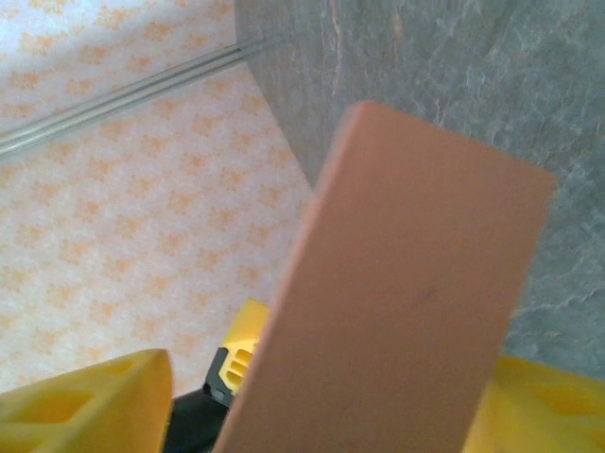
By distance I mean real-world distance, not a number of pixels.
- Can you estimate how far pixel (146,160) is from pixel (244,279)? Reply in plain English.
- Pixel (244,279) and pixel (146,160) sit about 34.5 centimetres from each other.
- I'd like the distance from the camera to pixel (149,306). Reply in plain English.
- Relative to the camera, pixel (149,306) sits at a depth of 78.9 centimetres.
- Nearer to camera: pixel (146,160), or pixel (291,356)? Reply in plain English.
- Looking at pixel (146,160) and pixel (291,356), the camera sits closer to pixel (291,356).
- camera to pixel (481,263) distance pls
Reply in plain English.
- As far as I can tell, pixel (481,263) is 6.2 centimetres from the camera.
